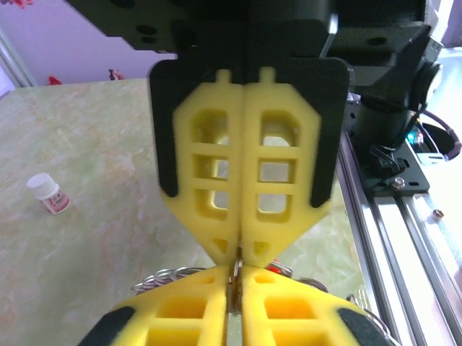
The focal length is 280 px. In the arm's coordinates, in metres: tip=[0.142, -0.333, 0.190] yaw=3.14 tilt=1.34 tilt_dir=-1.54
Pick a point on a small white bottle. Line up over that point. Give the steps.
Small white bottle: at (50, 196)
Where the gripper would land: (234, 261)
Offset right in the image ≈ -0.249 m
Offset up in the image ≈ 0.183 m
Image right, in the arm's axes = (cos(yaw), sin(yaw)) = (cos(3.14), sin(3.14)) = (-1.000, 0.002)
Image up, in the arm's axes = (-sin(yaw), cos(yaw)) = (-0.002, -1.000)
Move = offset right × image right + offset up × image up = -0.249 × (-1.000, 0.002) + 0.183 × (-0.002, -1.000) = (0.249, -0.183) m
Goal = tip + move = (0.142, -0.333) + (0.249, -0.183) = (0.391, -0.516) m
Length of the move = √(0.249² + (-0.183)²) = 0.309 m
Lined up before moving (within 0.02 m)? 0.309 ≥ 0.02, so no
